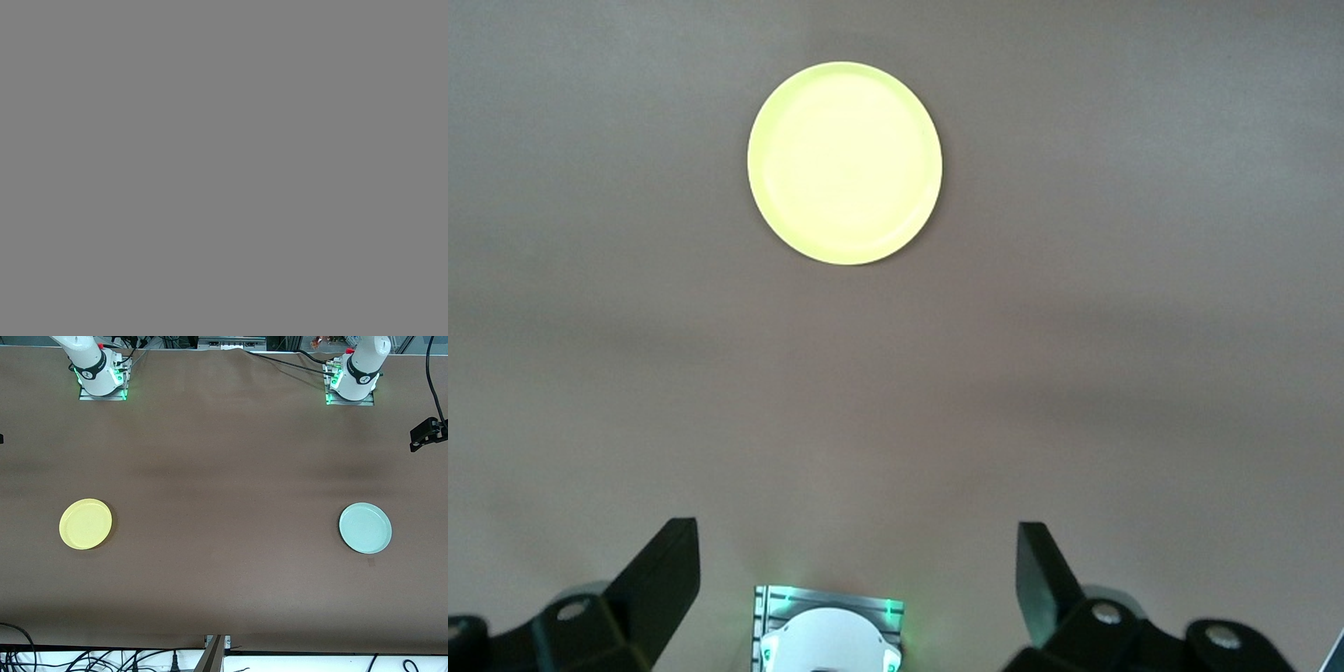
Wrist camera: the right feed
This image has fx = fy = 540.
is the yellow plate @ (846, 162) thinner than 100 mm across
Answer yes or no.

no

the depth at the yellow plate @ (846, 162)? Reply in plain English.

In this image, the depth of the yellow plate @ (846, 162) is roughly 524 mm.

